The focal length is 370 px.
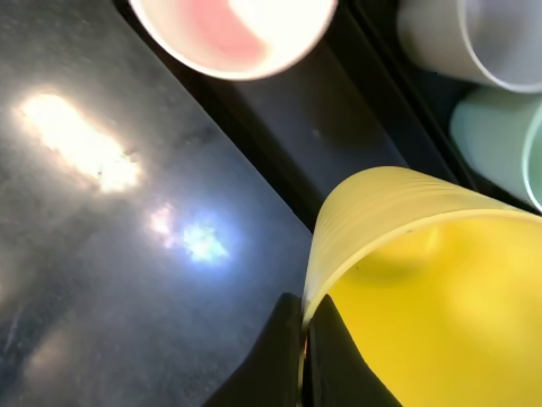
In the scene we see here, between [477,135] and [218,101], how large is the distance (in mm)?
152

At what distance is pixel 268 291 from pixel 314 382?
0.667ft

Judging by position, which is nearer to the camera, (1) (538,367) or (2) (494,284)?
(1) (538,367)

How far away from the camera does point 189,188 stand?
0.776ft

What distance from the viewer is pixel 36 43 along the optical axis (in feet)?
0.666

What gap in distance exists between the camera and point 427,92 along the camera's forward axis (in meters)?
0.225

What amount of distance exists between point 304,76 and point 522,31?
0.381ft

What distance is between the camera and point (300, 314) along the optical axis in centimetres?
8.5

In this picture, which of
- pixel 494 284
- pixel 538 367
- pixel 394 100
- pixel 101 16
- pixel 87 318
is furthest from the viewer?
pixel 87 318

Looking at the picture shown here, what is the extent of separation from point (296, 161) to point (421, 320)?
129 millimetres

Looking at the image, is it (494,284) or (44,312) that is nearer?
(494,284)

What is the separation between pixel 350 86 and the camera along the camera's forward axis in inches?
8.99

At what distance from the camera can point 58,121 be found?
216 millimetres

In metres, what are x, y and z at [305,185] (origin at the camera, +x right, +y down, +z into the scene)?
(0.023, -0.012, 0.243)

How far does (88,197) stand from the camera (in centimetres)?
23.0

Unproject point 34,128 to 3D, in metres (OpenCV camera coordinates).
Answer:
(-0.136, -0.043, 0.215)

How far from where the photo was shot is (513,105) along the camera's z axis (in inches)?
7.07

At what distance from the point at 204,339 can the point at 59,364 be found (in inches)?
3.96

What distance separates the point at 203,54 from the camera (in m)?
0.142

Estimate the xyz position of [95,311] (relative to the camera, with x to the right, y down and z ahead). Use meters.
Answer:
(-0.119, 0.073, 0.251)

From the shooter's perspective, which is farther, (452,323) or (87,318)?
(87,318)

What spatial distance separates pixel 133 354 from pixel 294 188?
16.5 centimetres

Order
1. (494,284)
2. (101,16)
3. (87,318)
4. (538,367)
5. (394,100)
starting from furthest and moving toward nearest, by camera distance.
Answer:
(87,318), (394,100), (101,16), (494,284), (538,367)
